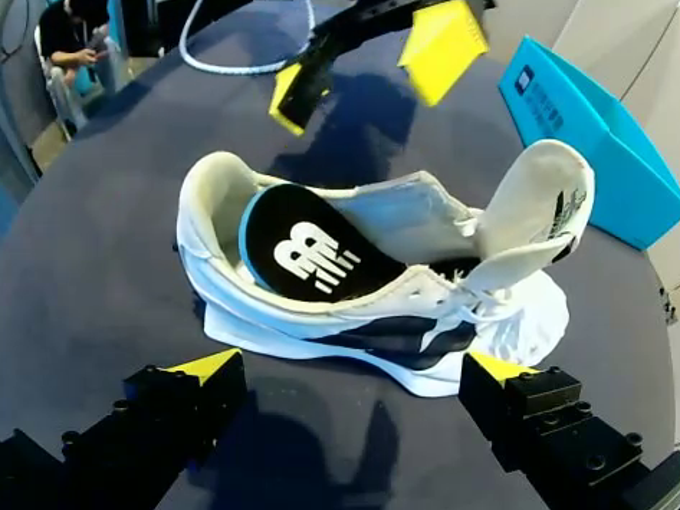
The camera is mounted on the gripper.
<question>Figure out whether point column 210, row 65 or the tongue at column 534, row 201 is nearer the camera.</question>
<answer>the tongue at column 534, row 201</answer>
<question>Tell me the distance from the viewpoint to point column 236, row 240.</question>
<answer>about 150 millimetres</answer>
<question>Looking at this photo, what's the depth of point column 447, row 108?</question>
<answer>about 408 millimetres</answer>
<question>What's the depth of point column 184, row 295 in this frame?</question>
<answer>about 208 millimetres</answer>
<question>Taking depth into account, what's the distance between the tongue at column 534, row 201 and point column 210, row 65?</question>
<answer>about 474 millimetres</answer>
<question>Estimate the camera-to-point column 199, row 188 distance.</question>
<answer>about 116 millimetres</answer>
